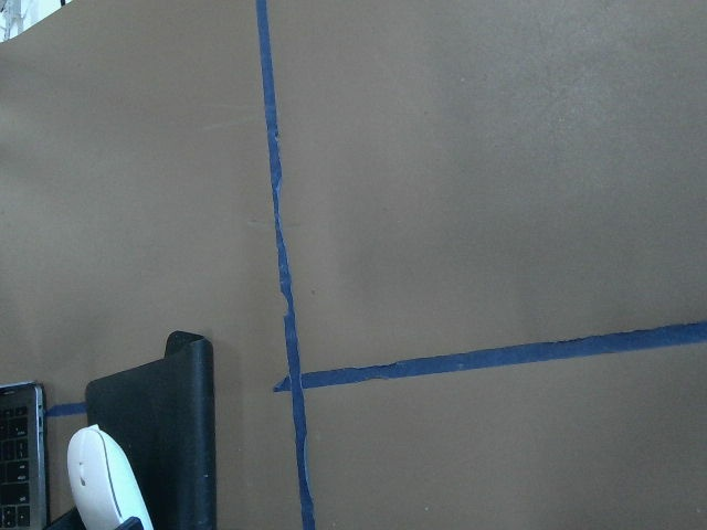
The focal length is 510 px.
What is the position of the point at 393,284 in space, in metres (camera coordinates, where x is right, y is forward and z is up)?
(0.025, 0.322, -0.013)

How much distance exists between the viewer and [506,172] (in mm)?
299

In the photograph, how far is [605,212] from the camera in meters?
0.273

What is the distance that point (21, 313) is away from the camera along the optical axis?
488 mm

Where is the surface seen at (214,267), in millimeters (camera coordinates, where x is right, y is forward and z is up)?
(-106, 389, -3)

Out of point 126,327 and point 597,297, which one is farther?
point 126,327

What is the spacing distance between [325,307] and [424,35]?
7.49 inches

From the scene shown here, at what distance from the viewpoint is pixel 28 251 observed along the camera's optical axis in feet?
1.624

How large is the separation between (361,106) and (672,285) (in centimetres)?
21.6

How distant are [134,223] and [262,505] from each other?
25.0cm

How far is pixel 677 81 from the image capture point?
0.266 meters

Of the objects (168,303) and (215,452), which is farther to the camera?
(168,303)

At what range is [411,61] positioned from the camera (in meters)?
0.336

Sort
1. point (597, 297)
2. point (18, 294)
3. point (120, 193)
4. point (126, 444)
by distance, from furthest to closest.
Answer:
point (18, 294) > point (120, 193) > point (126, 444) > point (597, 297)

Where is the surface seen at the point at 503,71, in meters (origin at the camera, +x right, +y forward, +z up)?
(0.089, 0.308, 0.116)

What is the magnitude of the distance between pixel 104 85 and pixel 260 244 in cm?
24.6

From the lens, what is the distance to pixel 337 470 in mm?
323

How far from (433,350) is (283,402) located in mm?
112

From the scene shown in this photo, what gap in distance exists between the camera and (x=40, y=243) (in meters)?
0.489

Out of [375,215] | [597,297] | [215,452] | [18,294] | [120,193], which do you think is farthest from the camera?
[18,294]

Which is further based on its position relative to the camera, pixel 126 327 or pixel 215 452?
pixel 126 327

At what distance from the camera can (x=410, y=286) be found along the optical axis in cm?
31.7

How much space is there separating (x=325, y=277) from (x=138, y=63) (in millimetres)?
280
